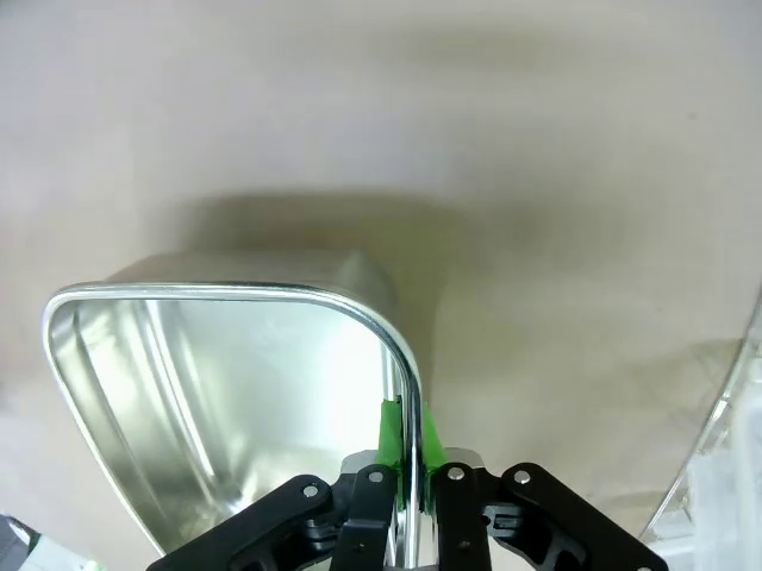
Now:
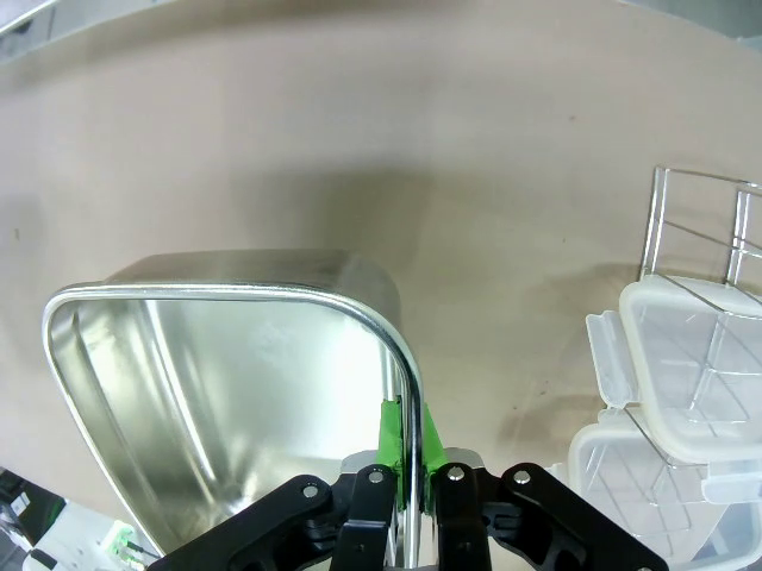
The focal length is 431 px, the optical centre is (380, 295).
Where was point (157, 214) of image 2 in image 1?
[62, 252]
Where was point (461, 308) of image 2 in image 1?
[493, 403]
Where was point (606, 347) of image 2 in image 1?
[716, 518]
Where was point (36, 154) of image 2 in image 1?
out of view
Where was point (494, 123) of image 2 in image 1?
[567, 115]
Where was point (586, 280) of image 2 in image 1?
[675, 362]
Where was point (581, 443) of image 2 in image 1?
hidden
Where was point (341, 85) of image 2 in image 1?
[301, 46]
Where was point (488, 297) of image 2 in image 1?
[535, 389]
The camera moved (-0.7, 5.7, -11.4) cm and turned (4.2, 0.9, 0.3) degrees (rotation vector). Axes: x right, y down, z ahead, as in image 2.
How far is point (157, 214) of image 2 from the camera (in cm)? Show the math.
Same point in image 1: (62, 252)
Lens distortion: too large to triangulate
Depth by eye ≈ 31.4 cm
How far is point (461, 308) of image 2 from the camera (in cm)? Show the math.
Same point in image 1: (493, 403)
Lens distortion: small
Without the rotation = (493, 403) rotated by (-4.2, -0.9, -0.3) degrees = (489, 436)
Disparity in y = 436 − 308 = 128 px
Pixels from centre = 436 − 295 = 141 px
Depth = (focal length × move down − pixels from centre × move ahead) ÷ disparity = (431 × 5.7 − 141 × (-11.4)) ÷ 128 = (2456.7 − (-1607.4)) ÷ 128 = 4064.1 ÷ 128 = 31.8 cm
